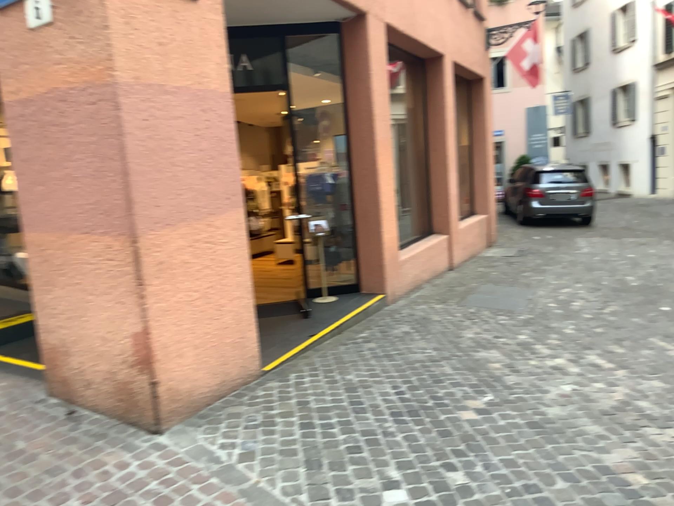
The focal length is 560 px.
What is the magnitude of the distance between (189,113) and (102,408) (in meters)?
1.77

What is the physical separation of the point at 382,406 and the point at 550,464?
39.1 inches

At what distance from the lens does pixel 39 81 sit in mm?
3004

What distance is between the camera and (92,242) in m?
3.02

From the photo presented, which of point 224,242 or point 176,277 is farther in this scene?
point 224,242

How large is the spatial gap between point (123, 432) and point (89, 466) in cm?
34

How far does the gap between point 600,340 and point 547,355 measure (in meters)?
0.76

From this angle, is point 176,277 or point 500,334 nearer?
point 176,277

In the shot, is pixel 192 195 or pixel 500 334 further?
pixel 500 334

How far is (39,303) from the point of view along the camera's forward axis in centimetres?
338

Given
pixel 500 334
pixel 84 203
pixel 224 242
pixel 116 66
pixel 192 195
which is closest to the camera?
pixel 116 66

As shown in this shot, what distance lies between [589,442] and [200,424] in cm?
206

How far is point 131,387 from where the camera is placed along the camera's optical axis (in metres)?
3.02

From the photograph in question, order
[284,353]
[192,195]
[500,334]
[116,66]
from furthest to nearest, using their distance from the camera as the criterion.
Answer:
[500,334]
[284,353]
[192,195]
[116,66]

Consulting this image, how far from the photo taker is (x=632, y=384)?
3709 millimetres

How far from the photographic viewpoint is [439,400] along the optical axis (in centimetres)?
338

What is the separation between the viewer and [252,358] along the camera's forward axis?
12.3ft

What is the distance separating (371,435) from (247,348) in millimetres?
1150

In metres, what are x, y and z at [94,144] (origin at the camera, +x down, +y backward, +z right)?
(-0.56, -2.88, -1.22)

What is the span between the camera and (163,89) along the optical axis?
3037 millimetres

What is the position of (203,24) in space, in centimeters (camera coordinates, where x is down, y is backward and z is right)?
(-135, -328, -76)

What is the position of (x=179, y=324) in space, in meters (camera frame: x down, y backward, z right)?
(0.40, -3.14, -0.86)

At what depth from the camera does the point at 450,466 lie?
259cm
